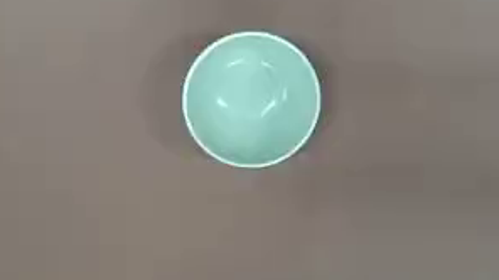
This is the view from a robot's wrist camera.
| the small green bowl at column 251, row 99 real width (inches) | 5 |
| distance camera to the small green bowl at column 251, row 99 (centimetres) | 61 |
